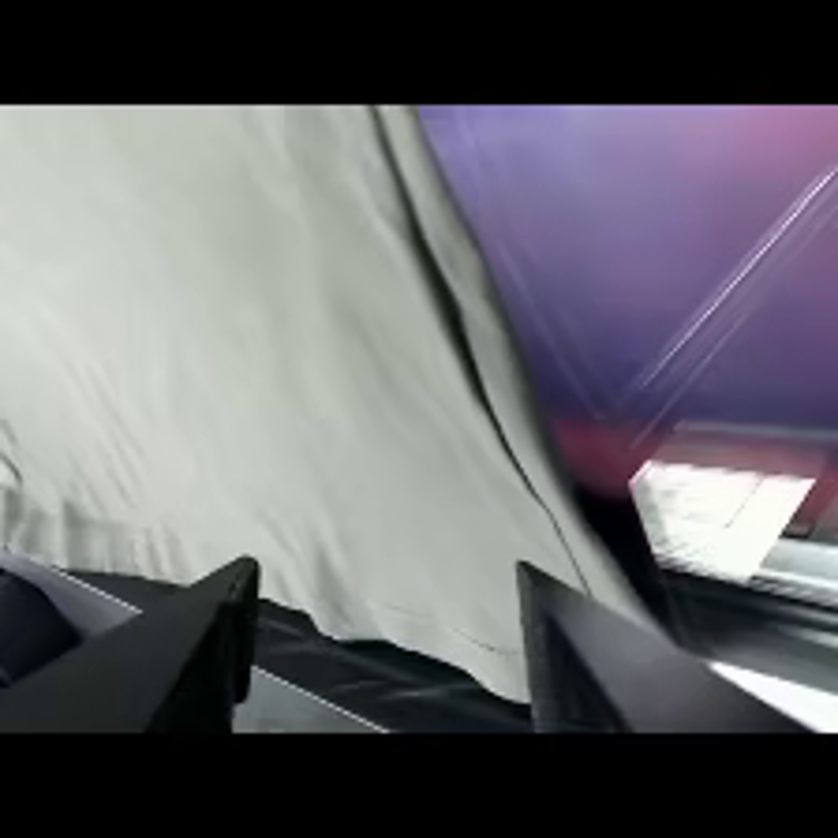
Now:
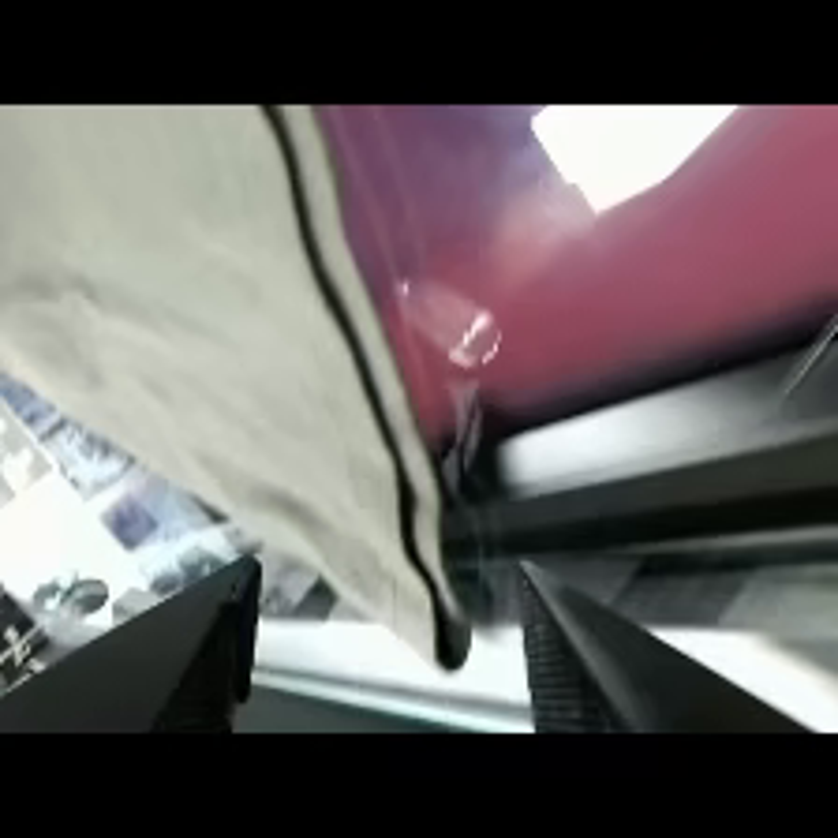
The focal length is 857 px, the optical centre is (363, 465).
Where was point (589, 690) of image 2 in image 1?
on the gripper
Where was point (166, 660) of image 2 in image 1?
on the gripper
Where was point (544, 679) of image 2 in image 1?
on the gripper
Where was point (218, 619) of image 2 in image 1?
on the gripper
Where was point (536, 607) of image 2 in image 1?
on the gripper
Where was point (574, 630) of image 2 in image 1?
on the gripper
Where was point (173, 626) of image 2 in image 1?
on the gripper
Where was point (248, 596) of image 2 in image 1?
on the gripper
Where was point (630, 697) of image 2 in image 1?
on the gripper
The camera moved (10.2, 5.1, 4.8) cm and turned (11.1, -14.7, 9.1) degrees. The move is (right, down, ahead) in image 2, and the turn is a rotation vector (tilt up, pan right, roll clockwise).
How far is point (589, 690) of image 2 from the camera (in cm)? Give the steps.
Match in image 1: it moves with the camera, so can't triangulate
Depth ≈ 12.2 cm
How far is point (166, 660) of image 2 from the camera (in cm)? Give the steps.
Match in image 1: it moves with the camera, so can't triangulate
Depth ≈ 11.8 cm
